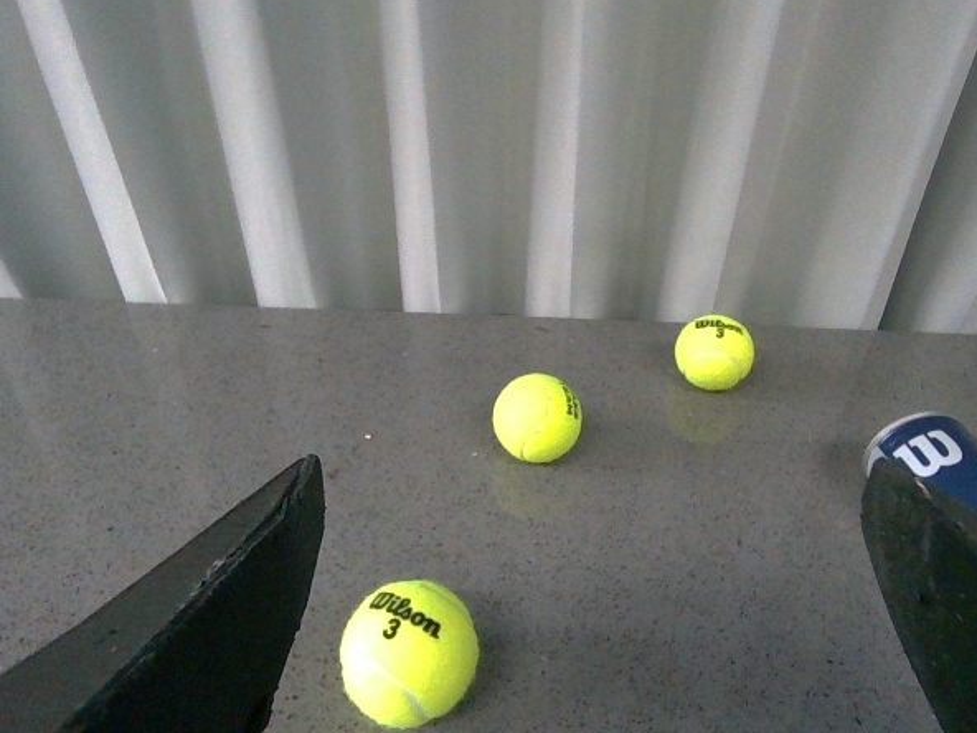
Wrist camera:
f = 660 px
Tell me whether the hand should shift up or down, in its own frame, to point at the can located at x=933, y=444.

Shift down.

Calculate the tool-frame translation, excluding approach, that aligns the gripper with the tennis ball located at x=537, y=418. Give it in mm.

Move 1 mm left and 212 mm down.

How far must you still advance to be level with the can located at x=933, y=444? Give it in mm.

Roughly 242 mm ahead of the tips.

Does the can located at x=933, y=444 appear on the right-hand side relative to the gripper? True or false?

true

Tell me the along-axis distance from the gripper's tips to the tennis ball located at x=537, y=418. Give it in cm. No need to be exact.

31 cm or so.

